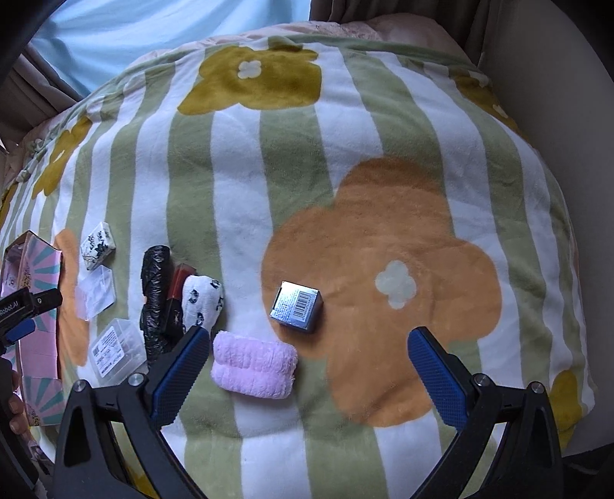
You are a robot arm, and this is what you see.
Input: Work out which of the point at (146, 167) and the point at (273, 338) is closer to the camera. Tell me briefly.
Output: It looks like the point at (273, 338) is nearer.
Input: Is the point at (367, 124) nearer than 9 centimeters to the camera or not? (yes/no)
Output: No.
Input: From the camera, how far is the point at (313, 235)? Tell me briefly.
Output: I'd say 22.6 centimeters.
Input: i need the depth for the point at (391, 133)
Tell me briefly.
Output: Estimated at 22.7 centimeters.
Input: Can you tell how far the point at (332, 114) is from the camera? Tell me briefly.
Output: It's 23.6 centimeters away.
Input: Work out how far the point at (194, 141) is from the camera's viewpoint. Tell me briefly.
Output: The camera is 24.6 centimeters from the point at (194, 141).
